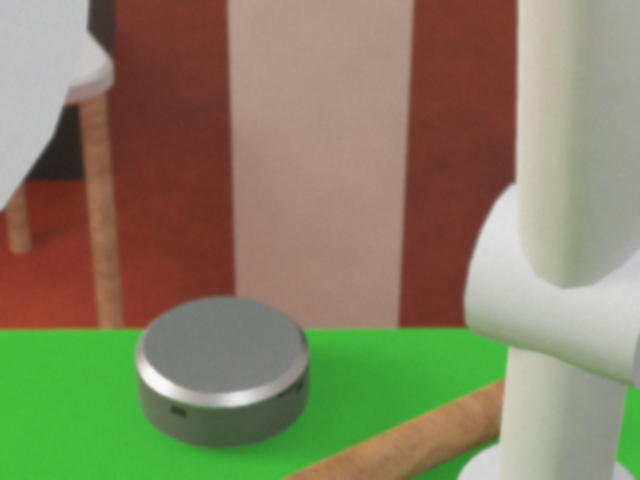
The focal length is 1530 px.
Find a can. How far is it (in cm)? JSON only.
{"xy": [223, 373], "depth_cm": 72.7}
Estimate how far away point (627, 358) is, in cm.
56.4
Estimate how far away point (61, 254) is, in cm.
211.5
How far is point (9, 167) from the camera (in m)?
0.198
